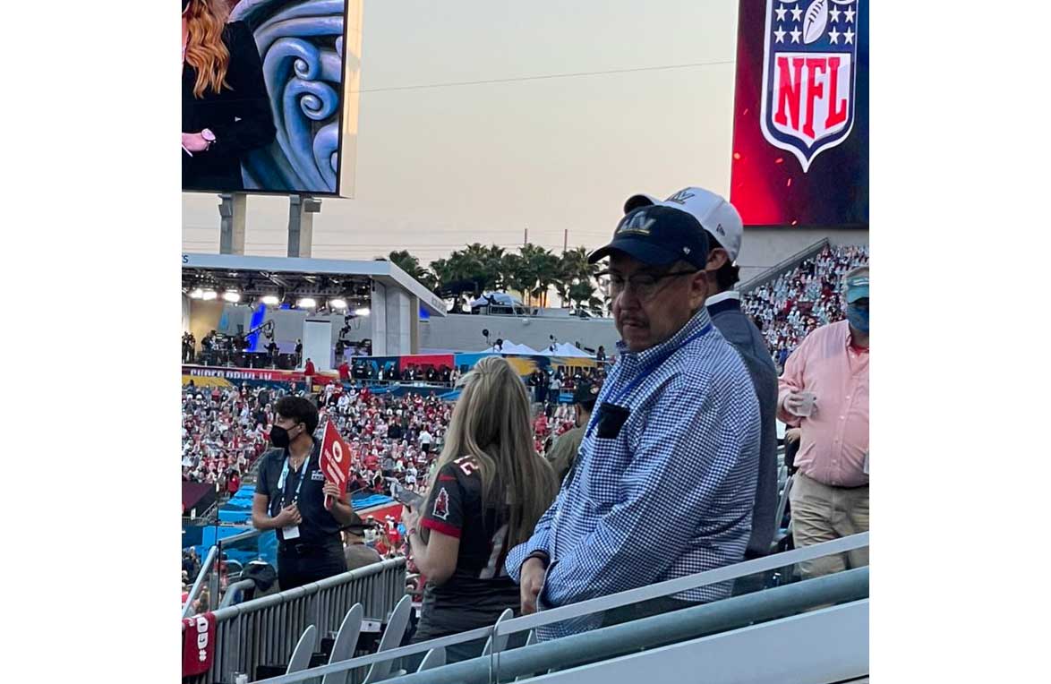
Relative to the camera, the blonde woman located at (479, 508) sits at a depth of 4.57 m.
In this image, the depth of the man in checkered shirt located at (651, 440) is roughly 3.97 m.
